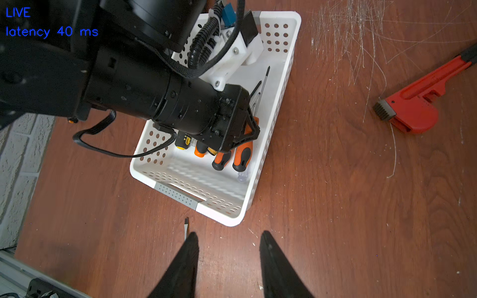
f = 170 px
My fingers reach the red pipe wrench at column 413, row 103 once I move 25.3 cm to the right, 3.2 cm up and 16.4 cm forward.
